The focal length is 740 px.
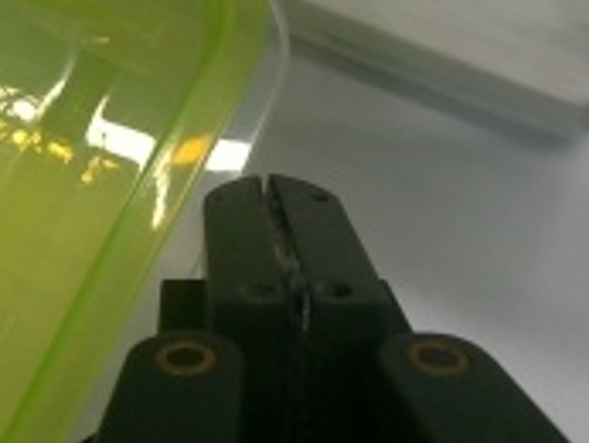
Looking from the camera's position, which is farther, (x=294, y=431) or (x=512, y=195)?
(x=512, y=195)

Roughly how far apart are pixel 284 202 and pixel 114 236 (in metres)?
0.050

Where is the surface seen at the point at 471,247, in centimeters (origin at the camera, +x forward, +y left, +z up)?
(15.5, -3.5, -0.5)

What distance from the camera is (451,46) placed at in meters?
0.147

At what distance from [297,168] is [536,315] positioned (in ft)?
0.182

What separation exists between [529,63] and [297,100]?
0.046 meters

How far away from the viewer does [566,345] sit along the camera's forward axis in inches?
6.04

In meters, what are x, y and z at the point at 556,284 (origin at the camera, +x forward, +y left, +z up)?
(0.156, -0.052, -0.012)

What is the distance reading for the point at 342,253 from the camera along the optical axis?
0.091 meters

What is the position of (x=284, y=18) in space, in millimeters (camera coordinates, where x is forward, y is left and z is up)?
(153, 2, 42)

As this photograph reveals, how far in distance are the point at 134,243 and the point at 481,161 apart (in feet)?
0.241

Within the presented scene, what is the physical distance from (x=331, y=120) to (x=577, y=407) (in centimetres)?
7.4

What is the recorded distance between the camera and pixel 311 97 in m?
0.159

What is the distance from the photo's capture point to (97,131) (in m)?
0.150

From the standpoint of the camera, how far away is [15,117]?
14.9 centimetres

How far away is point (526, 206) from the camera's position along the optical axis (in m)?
0.158

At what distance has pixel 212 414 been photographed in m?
0.065

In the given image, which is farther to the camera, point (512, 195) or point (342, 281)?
point (512, 195)

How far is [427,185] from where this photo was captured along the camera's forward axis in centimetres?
15.7

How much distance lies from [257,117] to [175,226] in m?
0.030

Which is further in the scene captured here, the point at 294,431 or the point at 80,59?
the point at 80,59
